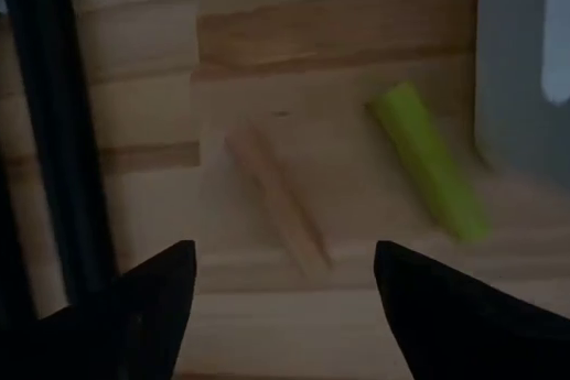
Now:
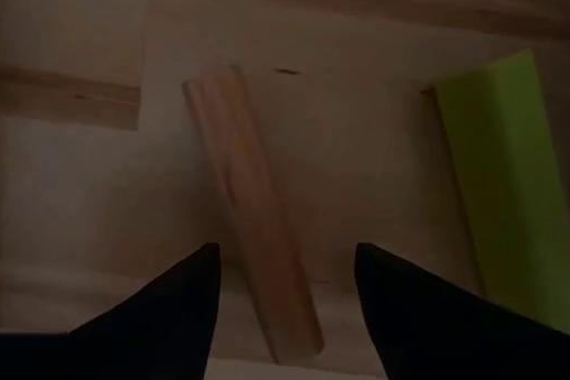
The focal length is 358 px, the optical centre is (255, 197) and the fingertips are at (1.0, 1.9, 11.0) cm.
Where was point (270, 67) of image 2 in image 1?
[270, 112]
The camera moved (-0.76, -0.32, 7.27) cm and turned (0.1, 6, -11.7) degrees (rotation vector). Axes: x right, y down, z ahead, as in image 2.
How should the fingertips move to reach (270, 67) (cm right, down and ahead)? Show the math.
In image 1: (270, 112)
Lens distortion: small
Without the rotation = (270, 112) rotated by (-0.1, -6, 11.7) degrees = (250, 114)
Shift in y = 114 - 67 = 47 px
Pixels from centre = 114 - 197 = -83 px
Depth = (focal length * move down - pixels from centre * move ahead) / shift = (358 * (-0.32) - (-83) * 7.27) / 47 = (-114.56 - (-603.41)) / 47 = 488.85 / 47 = 10.4 cm
Right of the camera = (x - centre x) * depth / focal length = (270 - 255) * 10.4 / 358 = 0.4 cm
Down from the camera = (y - centre y) * depth / focal length = (67 - 197) * 10.4 / 358 = -3.8 cm
From the fingertips = (right, down, depth) - fingertips = (0.4, -3.8, 10.4) - (1.0, 1.9, 11.0) = (-0.6, -5.7, -0.6) cm
Would the fingertips close on that exact spot? no
